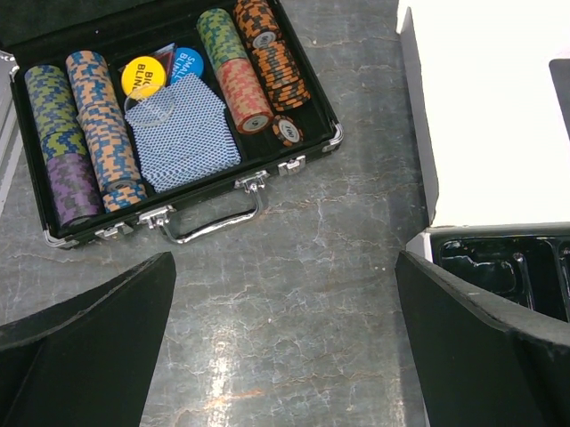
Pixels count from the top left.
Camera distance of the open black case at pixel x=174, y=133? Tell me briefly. The open black case at pixel x=174, y=133 lies at roughly 39 centimeters from the camera.
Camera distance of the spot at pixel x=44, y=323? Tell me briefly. The spot at pixel x=44, y=323 lies at roughly 8 centimeters from the camera.
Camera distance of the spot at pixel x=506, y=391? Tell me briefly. The spot at pixel x=506, y=391 lies at roughly 8 centimeters from the camera.
